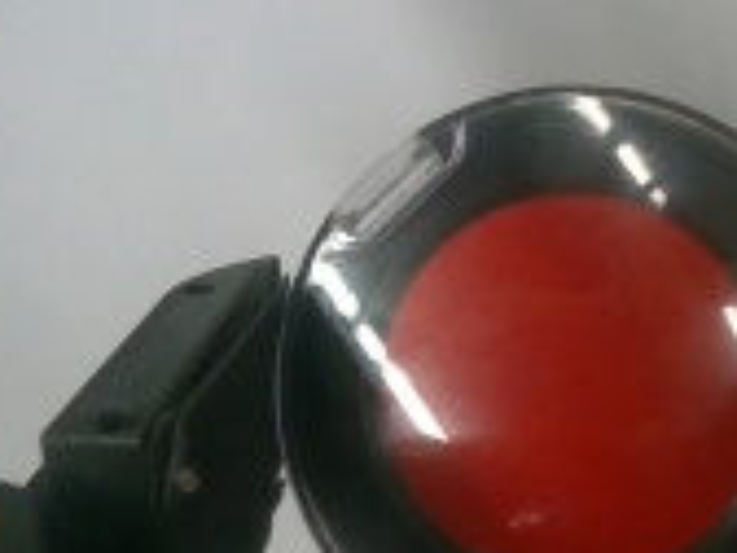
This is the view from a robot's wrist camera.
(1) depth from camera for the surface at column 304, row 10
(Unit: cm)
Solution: 25.3 cm
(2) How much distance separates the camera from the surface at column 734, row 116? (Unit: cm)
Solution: 22.8 cm
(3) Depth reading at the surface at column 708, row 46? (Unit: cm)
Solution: 23.3 cm
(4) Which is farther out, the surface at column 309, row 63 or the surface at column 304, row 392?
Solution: the surface at column 309, row 63
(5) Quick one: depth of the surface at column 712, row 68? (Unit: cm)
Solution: 23.2 cm
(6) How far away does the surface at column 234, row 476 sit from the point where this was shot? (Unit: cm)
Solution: 8.2 cm
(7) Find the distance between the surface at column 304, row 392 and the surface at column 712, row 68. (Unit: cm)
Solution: 18.2 cm
